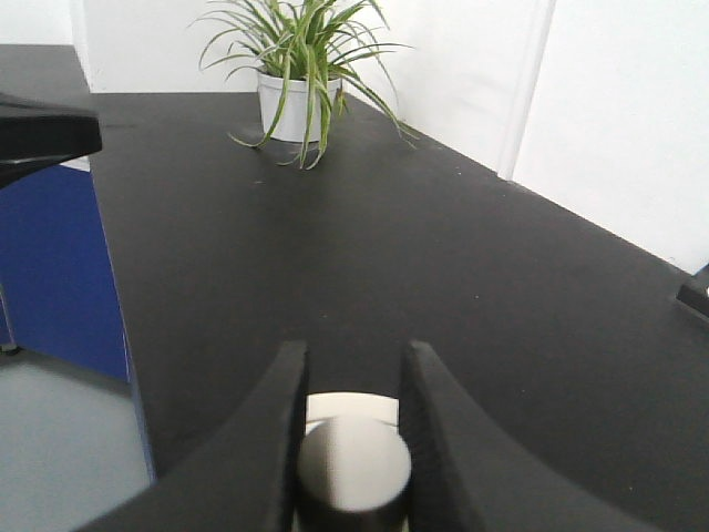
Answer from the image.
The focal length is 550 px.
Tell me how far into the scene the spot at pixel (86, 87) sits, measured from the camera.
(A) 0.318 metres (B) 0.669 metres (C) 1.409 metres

C

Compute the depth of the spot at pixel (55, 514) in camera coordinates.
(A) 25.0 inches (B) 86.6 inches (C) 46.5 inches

C

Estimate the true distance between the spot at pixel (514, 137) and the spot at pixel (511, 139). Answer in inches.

0.4 inches

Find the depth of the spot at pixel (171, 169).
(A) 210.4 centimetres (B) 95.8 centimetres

B

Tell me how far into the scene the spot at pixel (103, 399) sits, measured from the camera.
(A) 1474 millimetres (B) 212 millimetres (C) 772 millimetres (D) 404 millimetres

A

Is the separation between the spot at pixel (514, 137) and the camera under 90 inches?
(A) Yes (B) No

A

